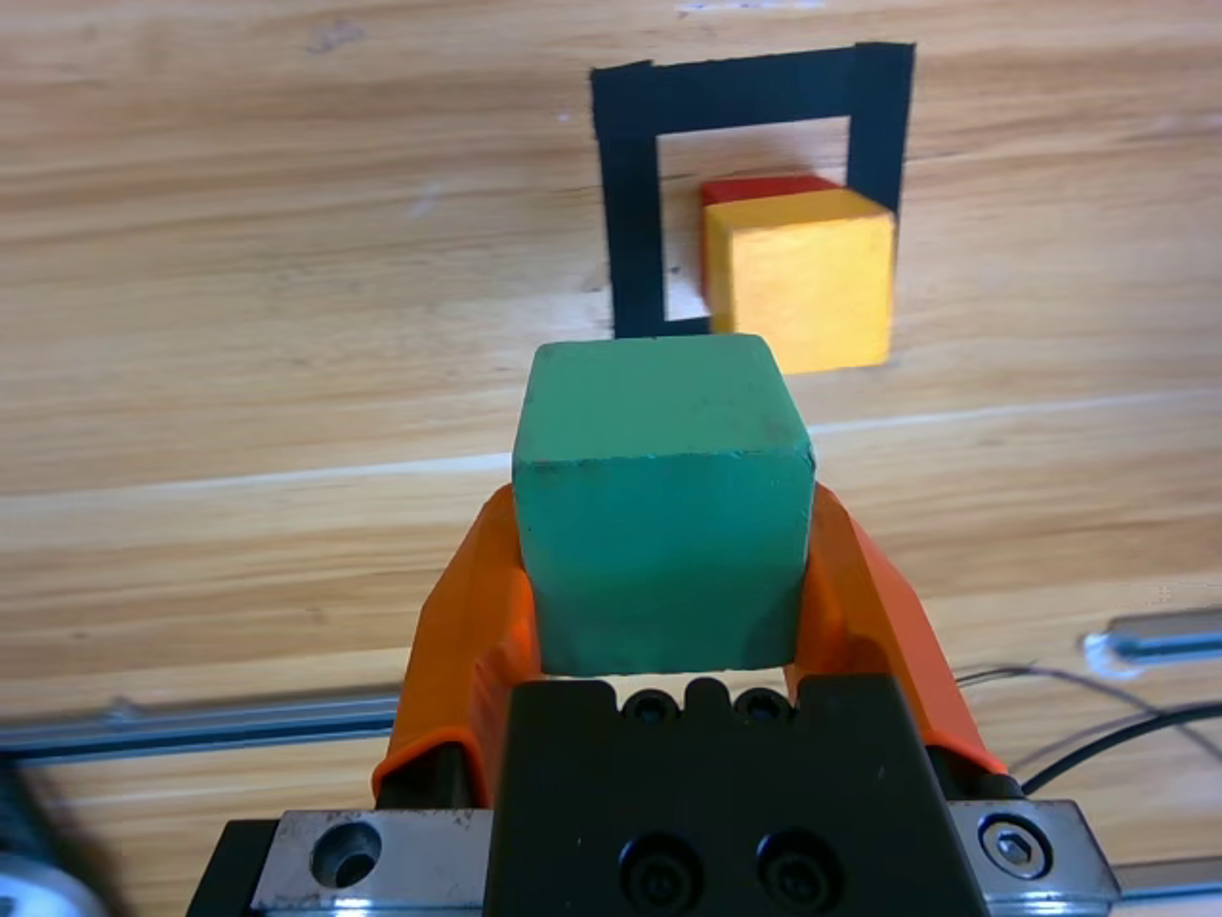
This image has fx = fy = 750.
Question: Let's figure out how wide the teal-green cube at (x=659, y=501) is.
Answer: 42 millimeters

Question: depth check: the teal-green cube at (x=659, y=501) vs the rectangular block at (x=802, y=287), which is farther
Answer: the rectangular block

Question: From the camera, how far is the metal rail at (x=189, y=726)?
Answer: 333 millimeters

